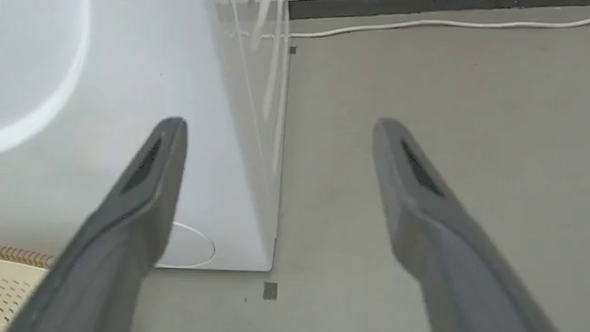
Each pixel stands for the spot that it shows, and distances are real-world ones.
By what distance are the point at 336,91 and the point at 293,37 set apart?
167mm

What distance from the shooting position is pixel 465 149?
0.664 m

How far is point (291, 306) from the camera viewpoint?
55.1 cm

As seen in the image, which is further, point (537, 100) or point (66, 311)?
point (537, 100)

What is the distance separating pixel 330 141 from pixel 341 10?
0.299 meters

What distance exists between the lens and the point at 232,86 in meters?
0.321

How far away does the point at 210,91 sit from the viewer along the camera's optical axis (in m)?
0.318

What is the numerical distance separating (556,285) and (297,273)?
0.947 ft

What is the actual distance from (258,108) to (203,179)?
0.289 feet

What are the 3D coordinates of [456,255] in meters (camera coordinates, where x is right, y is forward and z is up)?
(0.026, 0.080, -0.014)

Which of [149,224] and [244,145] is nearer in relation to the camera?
[149,224]

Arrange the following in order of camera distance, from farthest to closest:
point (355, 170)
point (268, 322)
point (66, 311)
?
point (355, 170) → point (268, 322) → point (66, 311)

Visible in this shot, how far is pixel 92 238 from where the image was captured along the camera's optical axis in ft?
0.252

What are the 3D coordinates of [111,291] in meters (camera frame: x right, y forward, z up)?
(-0.027, 0.070, -0.019)

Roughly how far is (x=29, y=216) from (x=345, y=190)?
1.250 feet

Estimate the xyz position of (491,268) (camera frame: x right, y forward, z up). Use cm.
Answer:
(3.1, 7.8, -1.6)

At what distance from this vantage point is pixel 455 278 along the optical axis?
77 mm

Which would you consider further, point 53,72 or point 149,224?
point 53,72

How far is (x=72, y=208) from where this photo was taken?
1.488 ft

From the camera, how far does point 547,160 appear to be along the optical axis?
644 mm

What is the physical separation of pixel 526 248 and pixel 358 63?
381mm

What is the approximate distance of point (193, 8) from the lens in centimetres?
26.5

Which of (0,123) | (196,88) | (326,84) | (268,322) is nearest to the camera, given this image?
(196,88)
